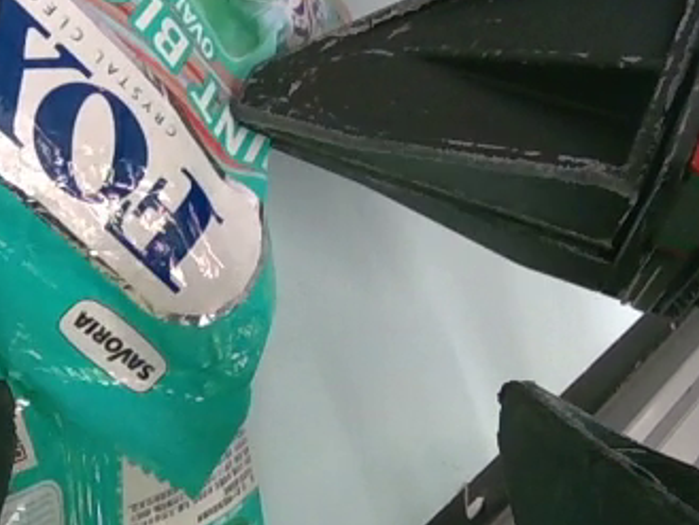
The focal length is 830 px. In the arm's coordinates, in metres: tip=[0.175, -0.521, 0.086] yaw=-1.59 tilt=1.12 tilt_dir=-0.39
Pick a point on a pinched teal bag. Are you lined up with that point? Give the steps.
Pinched teal bag: pixel (1, 66)
Going straight down, the gripper lands at: (202, 405)
Offset right in the picture ~ -0.045 m
Offset up in the picture ~ 0.055 m
Picture right, in the arm's axes = (cos(yaw), sin(yaw)) = (cos(-1.59), sin(-1.59)) = (-0.019, -1.000)
Picture up, in the arm's axes = (-sin(yaw), cos(yaw)) = (1.000, -0.019)
Move = offset right * picture right + offset up * picture up = -0.045 * (-0.019, -1.000) + 0.055 * (1.000, -0.019) = (0.056, 0.044) m
Target = tip + move = (0.175, -0.521) + (0.056, 0.044) = (0.231, -0.477) m
Distance to move = sqrt(0.056**2 + 0.044**2) = 0.071 m
Lined up (within 0.02 m)? 0.071 >= 0.02, so no
